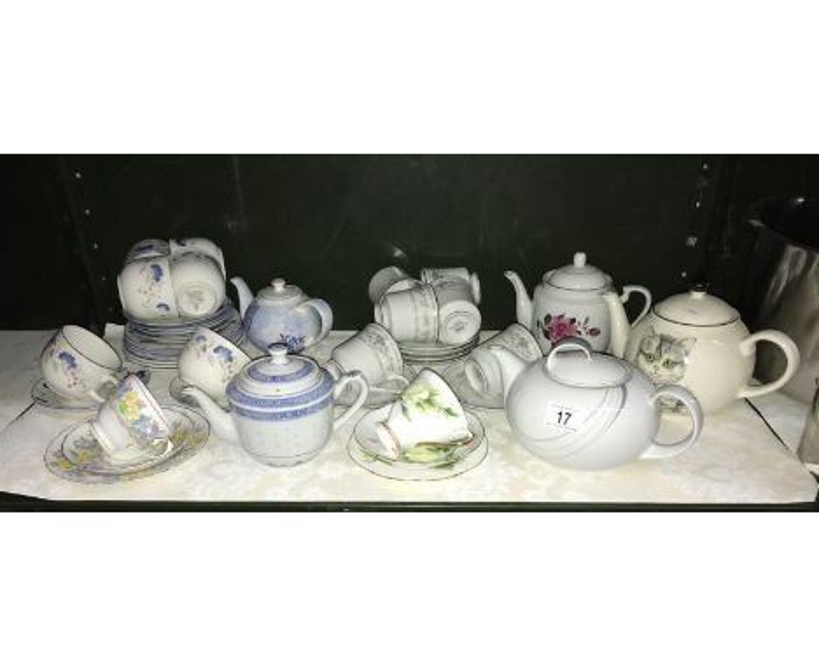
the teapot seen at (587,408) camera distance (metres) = 1.2
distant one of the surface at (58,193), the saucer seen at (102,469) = surface at (58,193)
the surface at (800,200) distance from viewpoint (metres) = 1.4
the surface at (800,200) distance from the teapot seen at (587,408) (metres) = 0.5
